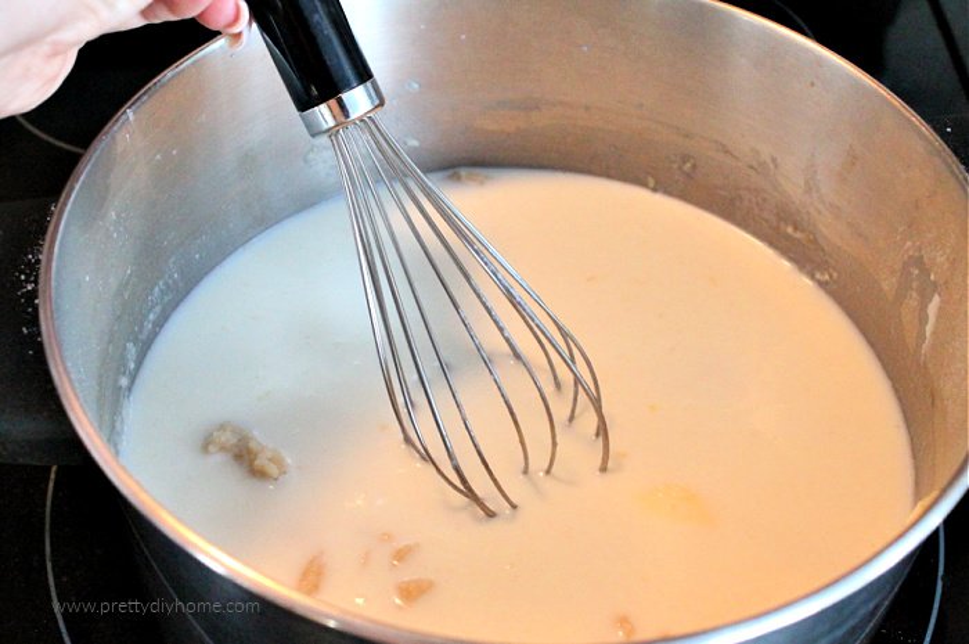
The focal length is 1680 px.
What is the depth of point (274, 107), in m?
0.571
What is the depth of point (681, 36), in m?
0.564
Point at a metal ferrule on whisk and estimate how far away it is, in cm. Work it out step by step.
Location: (343, 108)
Endpoints: (305, 125), (382, 93)
Span in the image = √((382 − 305)² + (125 − 93)²) = 83 px
Actual span ≈ 2.3 cm
Distance from the camera = focal length × actual span ÷ span in the image = 1680 × 2.3 ÷ 83 = 46.6 cm
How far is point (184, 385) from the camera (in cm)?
54.4
